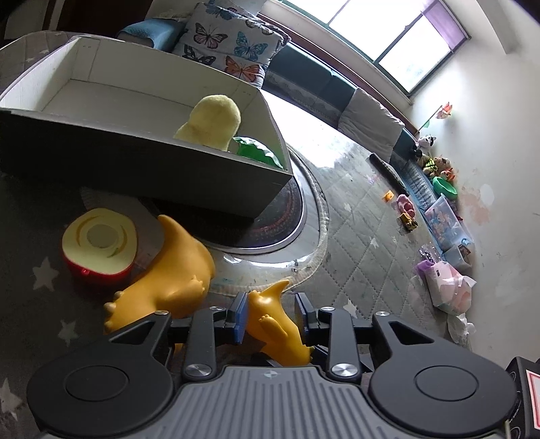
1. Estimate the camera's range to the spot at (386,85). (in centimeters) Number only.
217.8
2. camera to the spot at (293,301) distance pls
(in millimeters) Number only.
226
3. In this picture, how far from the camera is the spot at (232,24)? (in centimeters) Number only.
106.3
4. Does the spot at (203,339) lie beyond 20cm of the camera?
No.
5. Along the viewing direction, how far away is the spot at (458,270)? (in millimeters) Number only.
1555
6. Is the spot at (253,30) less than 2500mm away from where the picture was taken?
Yes.
